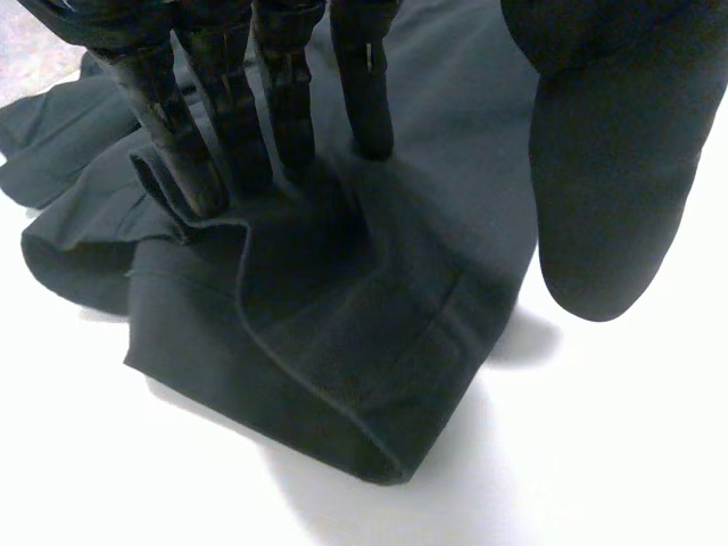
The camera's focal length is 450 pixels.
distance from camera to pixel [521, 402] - 8.4in
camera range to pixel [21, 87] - 23.4in
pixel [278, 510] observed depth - 8.0in
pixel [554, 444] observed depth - 7.9in
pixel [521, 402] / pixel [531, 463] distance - 1.1in
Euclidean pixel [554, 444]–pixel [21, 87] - 29.6in
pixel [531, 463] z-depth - 7.8in
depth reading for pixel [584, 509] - 7.3in
